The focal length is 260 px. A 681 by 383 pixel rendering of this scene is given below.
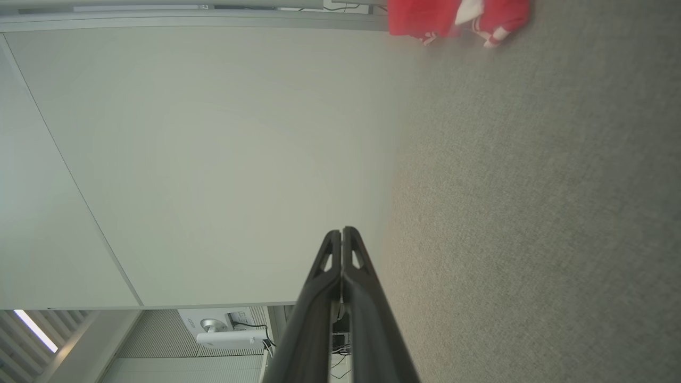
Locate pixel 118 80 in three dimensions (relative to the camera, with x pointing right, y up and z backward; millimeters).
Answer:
(-521, 260, -599)

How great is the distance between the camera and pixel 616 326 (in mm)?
118

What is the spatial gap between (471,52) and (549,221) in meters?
0.15

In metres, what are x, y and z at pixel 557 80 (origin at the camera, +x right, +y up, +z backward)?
(0.119, 0.061, -0.141)

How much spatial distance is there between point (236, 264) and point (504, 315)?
0.88m

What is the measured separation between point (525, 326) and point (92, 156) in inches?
36.89

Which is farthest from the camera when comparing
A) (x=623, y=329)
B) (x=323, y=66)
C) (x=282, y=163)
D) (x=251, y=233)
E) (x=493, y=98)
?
(x=251, y=233)

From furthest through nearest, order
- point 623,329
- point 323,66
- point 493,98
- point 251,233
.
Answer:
1. point 251,233
2. point 323,66
3. point 493,98
4. point 623,329

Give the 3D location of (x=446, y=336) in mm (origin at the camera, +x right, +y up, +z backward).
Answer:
(111, -152, -271)

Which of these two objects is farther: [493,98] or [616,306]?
[493,98]

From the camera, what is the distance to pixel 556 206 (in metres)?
0.14

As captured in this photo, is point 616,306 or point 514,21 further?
point 514,21

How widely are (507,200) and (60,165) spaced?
38.96 inches

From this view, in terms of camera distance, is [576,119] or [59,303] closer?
[576,119]

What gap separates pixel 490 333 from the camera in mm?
201

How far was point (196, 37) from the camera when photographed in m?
0.57

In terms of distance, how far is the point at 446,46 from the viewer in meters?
0.26

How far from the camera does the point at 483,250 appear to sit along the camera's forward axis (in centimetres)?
20.5

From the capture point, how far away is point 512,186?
0.573 feet

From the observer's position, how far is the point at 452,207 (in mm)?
251

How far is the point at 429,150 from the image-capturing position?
1.014 ft

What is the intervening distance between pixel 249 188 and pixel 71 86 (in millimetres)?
474

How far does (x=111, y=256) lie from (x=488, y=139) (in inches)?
42.07
